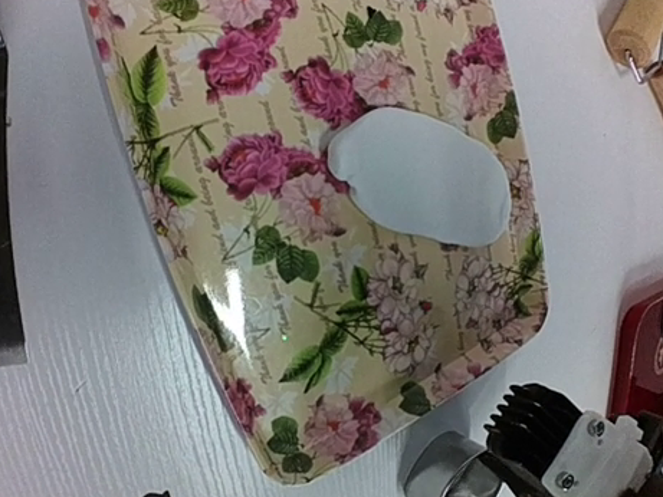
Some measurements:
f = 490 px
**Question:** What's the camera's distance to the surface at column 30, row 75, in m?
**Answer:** 0.167

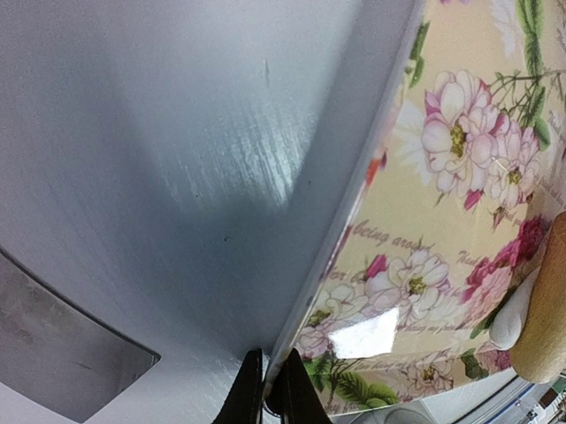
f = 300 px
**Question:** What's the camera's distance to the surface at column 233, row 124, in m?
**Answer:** 0.063

